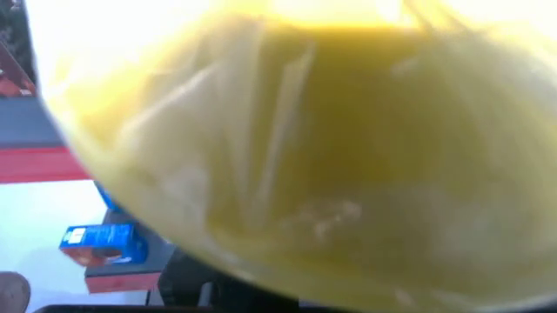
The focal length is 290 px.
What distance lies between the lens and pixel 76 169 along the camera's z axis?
12.22 inches

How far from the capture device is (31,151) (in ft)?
0.968

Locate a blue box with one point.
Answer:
(99,243)

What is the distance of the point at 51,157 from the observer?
0.300m

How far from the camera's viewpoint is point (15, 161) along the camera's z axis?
0.298m

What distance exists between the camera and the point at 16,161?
0.298m
